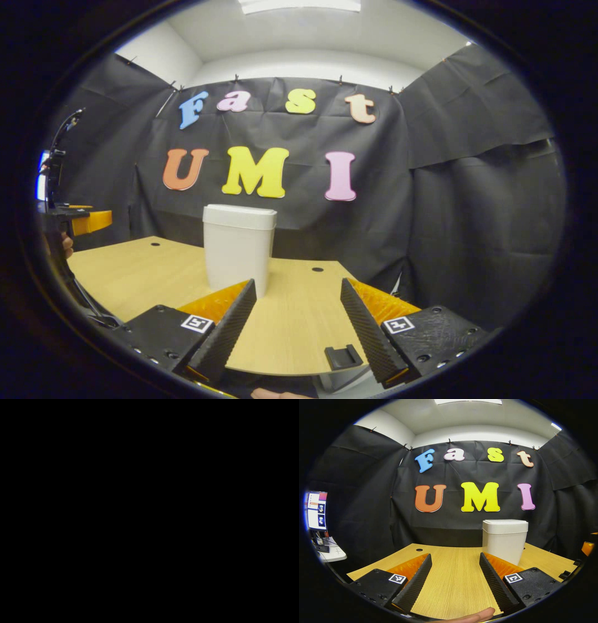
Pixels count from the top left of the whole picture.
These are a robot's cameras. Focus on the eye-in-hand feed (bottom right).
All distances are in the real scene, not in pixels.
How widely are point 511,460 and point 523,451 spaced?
289 millimetres

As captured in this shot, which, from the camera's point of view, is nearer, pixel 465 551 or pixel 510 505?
pixel 465 551

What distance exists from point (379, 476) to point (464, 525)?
0.940 meters

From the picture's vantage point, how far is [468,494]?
839mm

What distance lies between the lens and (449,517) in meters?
0.828

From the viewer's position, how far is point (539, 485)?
641mm

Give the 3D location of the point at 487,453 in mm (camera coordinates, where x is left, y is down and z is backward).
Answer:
(-402, -716, -852)

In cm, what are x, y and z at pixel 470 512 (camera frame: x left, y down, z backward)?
(-18.5, 1.6, -82.3)

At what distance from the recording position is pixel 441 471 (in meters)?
0.889

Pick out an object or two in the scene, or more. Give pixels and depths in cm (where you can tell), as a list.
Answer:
- wooden desk [452, 579]: 31.8 cm
- white side table [332, 553]
- lit monitor [316, 510]

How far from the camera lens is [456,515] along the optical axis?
82.8 centimetres

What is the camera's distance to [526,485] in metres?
0.714

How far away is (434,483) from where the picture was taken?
2.890 feet

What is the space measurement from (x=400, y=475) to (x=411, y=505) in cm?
39.9

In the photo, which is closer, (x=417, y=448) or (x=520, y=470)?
(x=520, y=470)

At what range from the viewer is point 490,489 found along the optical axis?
828 millimetres

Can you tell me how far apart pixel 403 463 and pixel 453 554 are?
43.93 inches

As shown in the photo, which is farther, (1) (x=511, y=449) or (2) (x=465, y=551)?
(1) (x=511, y=449)
